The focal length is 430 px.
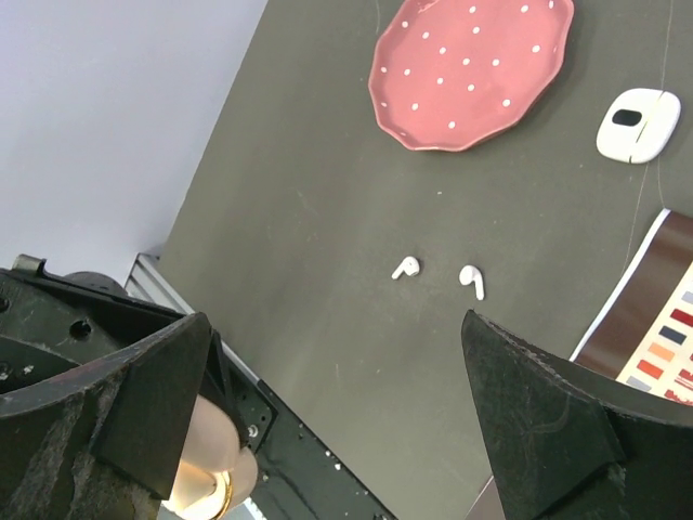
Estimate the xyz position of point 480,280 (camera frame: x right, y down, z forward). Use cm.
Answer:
(11.8, 1.5, 37.4)

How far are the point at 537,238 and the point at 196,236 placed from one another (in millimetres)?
478

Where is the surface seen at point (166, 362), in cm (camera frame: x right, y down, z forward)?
(-4.8, 2.6, 11.1)

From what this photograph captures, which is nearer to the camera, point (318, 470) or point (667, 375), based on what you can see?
point (667, 375)

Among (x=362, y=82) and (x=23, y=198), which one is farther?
(x=23, y=198)

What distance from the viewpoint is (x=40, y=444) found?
65 mm

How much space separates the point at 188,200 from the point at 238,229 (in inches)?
5.48

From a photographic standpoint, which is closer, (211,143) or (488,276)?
(488,276)

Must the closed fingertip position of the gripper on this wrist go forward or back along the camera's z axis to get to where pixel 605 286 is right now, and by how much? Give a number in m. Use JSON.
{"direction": "forward", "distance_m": 0.172}

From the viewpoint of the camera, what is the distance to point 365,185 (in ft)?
1.54

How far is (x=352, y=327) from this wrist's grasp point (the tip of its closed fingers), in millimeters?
306

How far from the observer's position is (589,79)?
35.0 centimetres

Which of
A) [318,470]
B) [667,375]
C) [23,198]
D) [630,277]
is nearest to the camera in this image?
[667,375]

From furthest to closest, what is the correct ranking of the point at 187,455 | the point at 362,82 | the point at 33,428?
the point at 362,82
the point at 187,455
the point at 33,428

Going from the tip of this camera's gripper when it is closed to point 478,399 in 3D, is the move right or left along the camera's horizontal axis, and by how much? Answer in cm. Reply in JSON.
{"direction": "right", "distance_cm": 4.5}

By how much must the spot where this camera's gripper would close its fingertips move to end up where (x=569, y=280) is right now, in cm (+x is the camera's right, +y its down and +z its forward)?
(18.1, -0.7, 18.8)

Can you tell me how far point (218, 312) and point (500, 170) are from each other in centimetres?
40.3

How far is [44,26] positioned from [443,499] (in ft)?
2.23

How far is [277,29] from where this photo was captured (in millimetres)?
602

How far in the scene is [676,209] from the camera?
303 mm

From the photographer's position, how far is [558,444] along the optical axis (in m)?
0.08

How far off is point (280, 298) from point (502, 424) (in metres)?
0.42

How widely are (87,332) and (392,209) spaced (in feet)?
1.05

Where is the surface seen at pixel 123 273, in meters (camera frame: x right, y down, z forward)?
(-0.378, 0.017, 0.717)

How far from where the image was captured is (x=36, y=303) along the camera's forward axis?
0.559 ft

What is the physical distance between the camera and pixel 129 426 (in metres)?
0.09

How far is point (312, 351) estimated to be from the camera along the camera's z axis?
1.566 feet
